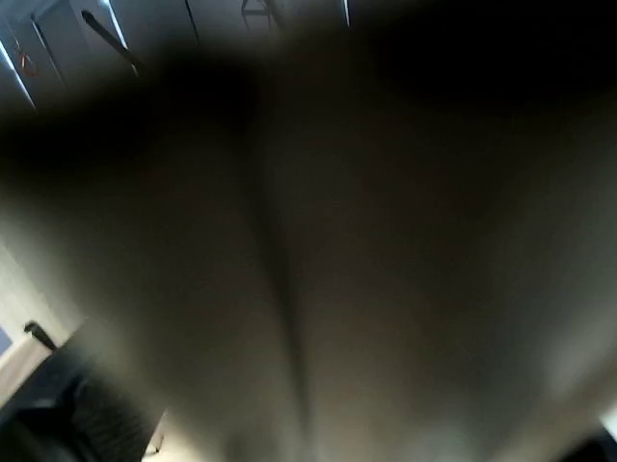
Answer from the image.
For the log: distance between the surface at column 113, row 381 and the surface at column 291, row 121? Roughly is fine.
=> approx. 8cm
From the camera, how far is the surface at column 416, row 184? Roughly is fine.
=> approx. 9cm
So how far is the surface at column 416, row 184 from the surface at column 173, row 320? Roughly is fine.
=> approx. 9cm
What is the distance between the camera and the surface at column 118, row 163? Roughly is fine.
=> approx. 10cm
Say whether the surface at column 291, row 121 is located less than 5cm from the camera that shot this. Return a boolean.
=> false
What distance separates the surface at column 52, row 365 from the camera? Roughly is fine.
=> approx. 6cm
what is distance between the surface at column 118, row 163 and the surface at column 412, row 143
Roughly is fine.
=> approx. 9cm
